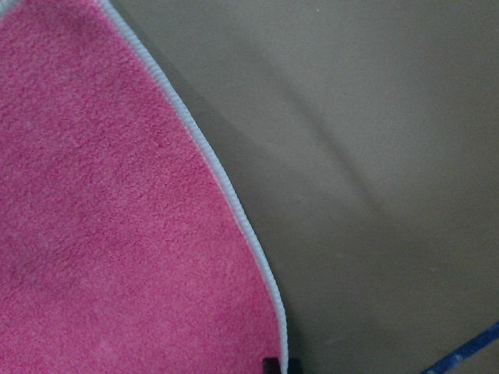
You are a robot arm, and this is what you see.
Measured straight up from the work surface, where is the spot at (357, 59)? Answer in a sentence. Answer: Its height is 0.0 centimetres.
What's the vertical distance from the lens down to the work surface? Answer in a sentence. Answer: It's 19.8 centimetres up.
